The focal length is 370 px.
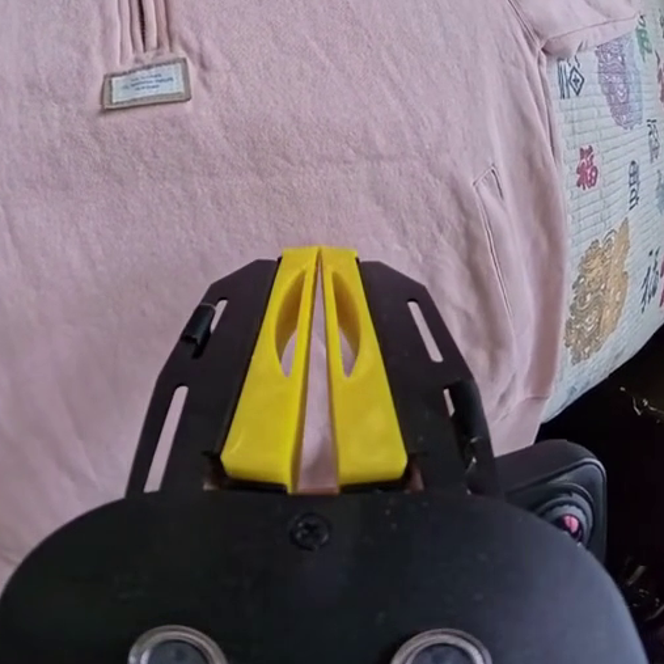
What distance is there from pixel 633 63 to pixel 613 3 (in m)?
0.084

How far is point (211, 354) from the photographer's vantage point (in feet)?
0.275

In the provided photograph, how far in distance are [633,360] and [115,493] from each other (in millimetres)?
767

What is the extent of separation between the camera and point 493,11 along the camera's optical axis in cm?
17.3

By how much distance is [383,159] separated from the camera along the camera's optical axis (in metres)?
0.179

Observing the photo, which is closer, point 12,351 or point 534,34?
point 12,351

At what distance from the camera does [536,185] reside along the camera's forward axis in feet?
0.784

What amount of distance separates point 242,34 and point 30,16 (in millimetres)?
105

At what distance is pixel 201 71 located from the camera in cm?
12.7

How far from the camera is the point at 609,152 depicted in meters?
0.298

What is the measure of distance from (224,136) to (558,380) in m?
0.395

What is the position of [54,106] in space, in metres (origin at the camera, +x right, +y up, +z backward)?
(-0.121, 0.089, -0.110)

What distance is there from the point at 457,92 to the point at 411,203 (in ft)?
0.258

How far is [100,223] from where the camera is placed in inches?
5.54

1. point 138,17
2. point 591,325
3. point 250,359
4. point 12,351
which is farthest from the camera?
point 591,325

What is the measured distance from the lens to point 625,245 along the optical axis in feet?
1.189

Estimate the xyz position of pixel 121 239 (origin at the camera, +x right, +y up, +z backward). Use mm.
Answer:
(-96, 38, -147)

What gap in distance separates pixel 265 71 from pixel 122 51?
68mm

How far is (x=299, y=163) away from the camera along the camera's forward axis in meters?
0.163

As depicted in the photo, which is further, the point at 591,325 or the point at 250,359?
the point at 591,325

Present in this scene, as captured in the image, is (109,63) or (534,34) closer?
(109,63)

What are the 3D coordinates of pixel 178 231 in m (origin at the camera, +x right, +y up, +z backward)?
(-0.071, 0.044, -0.157)

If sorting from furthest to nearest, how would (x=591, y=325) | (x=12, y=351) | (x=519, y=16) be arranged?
(x=591, y=325)
(x=519, y=16)
(x=12, y=351)
